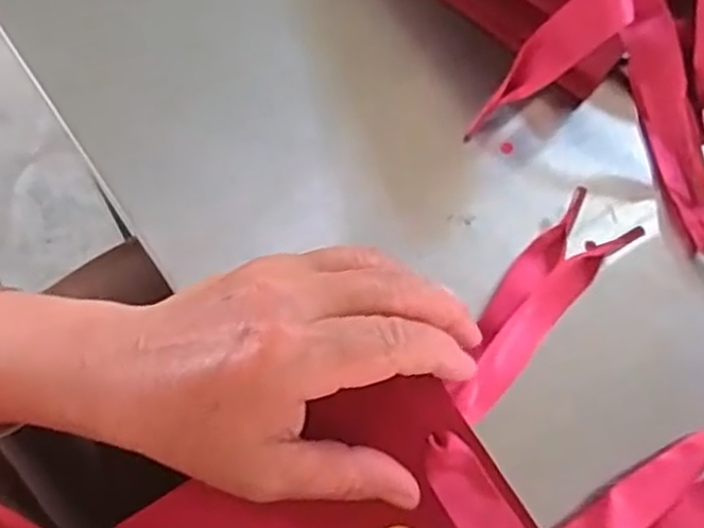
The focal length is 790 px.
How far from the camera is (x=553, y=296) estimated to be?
33.0 centimetres

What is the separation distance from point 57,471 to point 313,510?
18.0 centimetres

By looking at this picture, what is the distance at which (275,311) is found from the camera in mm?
258

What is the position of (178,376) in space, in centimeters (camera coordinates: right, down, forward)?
(-6.0, 3.9, 26.5)

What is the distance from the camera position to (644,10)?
342 mm

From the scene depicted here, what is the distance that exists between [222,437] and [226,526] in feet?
0.179

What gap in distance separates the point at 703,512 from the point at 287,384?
0.175 m

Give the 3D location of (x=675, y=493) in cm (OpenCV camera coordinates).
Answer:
(12.5, 9.0, 30.6)

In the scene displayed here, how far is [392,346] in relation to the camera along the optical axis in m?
0.263

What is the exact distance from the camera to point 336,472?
0.271 m

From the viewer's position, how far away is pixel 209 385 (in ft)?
0.846

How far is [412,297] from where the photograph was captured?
0.284 metres

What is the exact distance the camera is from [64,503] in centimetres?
40.3

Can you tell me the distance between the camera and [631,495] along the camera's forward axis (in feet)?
1.005

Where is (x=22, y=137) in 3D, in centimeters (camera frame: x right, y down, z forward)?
(-50.3, -18.8, 120.2)
